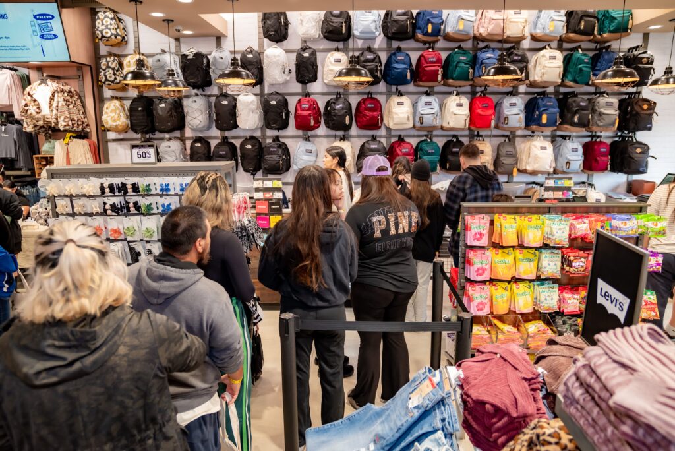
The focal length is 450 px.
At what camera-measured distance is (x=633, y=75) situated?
4570 mm

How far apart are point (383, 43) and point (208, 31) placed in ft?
8.06

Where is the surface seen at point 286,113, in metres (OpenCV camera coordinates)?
(-0.72, -1.58, 6.38)

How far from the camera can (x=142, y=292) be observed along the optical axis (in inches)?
68.0

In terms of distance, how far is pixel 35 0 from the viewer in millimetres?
5809

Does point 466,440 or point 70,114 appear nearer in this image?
point 466,440

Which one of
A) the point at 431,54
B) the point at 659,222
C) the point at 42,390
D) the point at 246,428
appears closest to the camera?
the point at 42,390

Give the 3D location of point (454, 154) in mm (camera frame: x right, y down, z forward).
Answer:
(1628, -986, 6293)

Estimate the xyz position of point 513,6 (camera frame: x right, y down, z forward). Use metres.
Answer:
(1.99, -2.47, 5.12)

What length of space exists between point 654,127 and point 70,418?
8021 millimetres

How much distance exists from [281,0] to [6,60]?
4008 millimetres

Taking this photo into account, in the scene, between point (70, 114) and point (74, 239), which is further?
point (70, 114)

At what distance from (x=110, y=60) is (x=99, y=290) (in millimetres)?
6241

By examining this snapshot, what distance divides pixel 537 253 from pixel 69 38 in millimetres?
6449

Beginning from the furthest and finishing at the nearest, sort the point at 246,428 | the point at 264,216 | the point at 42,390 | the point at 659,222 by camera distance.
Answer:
the point at 264,216
the point at 659,222
the point at 246,428
the point at 42,390

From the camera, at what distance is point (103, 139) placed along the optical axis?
23.0 feet

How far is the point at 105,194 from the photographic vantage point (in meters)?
3.83

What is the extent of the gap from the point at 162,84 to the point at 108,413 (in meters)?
4.64

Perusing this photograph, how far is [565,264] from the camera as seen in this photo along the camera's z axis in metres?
3.18

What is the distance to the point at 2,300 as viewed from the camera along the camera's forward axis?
11.4 feet

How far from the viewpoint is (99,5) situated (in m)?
6.43

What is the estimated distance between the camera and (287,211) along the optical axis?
5.06 meters
